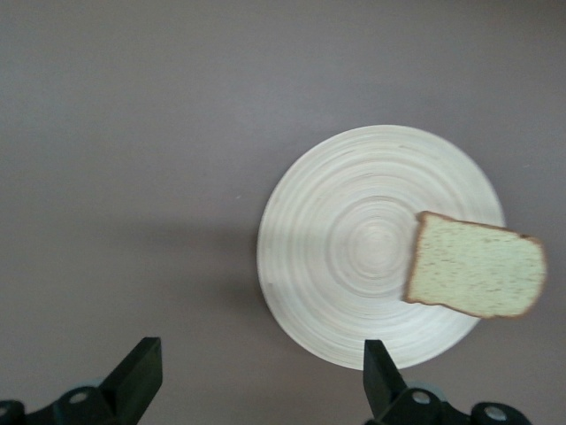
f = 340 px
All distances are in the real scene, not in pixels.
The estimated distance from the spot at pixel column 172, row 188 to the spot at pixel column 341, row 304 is 25.8 centimeters.
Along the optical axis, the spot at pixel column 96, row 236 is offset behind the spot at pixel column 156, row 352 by 28.3 centimeters.
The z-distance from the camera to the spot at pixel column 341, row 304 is 43.7 centimeters.
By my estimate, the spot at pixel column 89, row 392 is 10.6 centimeters from the camera.
